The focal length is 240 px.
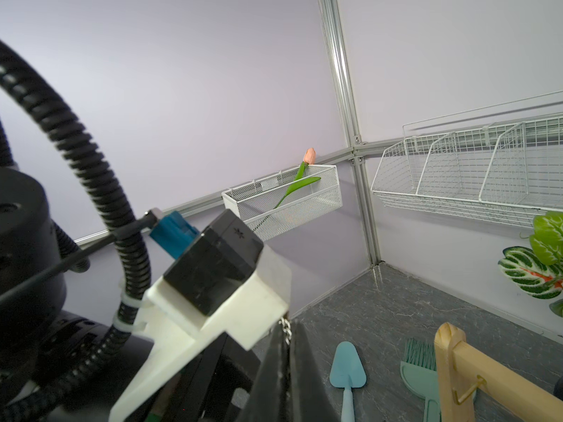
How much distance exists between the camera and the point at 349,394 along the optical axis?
0.45 metres

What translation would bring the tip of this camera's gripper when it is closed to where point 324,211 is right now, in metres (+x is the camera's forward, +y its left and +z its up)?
(0.497, -0.108, 0.049)

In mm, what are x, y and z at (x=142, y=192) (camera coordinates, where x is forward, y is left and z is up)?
(548, 319, 41)

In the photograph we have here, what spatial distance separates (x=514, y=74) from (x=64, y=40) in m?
0.83

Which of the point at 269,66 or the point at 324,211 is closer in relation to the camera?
the point at 324,211

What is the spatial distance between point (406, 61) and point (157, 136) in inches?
24.04

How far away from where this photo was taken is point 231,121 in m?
0.61

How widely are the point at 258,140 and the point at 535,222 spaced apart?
0.55 metres

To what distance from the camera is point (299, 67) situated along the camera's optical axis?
0.67 metres

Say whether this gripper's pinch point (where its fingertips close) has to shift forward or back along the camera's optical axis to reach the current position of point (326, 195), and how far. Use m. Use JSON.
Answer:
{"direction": "forward", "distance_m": 0.501}

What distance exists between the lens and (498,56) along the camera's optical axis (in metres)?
0.41

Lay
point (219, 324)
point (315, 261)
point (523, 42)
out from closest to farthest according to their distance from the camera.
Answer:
point (219, 324), point (523, 42), point (315, 261)

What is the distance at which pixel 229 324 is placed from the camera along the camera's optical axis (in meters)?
0.09

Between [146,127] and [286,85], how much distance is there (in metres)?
0.38

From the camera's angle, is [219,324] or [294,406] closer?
[294,406]

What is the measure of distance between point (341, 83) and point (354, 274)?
598 millimetres

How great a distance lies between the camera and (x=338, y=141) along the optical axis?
2.484 feet

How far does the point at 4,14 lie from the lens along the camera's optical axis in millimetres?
423

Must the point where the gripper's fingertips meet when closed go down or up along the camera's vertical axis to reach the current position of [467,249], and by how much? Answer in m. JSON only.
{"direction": "down", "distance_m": 0.037}

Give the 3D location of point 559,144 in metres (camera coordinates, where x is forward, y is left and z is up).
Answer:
(0.375, -0.454, 0.101)

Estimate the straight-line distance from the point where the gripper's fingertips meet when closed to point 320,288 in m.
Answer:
0.74

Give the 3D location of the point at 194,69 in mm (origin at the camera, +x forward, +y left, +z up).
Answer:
(558, 208, 315)

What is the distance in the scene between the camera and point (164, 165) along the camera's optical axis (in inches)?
22.03

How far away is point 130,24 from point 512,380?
0.76 meters

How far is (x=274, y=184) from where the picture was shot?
0.66 m

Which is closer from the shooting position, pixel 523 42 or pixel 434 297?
pixel 523 42

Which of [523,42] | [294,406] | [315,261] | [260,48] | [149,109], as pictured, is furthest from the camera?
[315,261]
